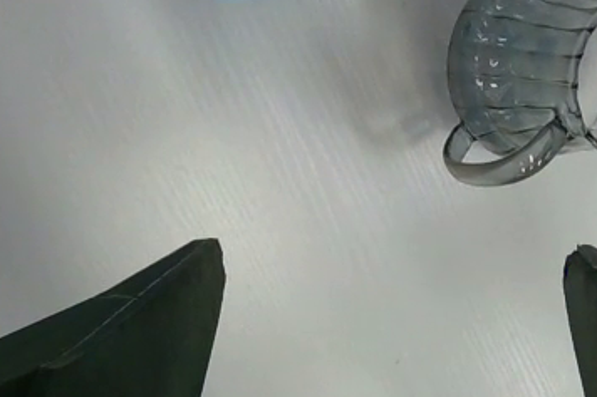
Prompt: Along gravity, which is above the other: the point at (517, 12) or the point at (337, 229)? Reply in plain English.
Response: It's the point at (517, 12).

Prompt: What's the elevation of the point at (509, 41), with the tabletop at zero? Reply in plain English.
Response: It's 2.9 cm up.

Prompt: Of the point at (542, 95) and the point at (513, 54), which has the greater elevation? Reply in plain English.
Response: The point at (542, 95) is higher.

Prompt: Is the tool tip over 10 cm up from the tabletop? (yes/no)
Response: yes

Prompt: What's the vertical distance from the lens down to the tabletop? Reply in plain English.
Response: The camera is at 31.6 cm.

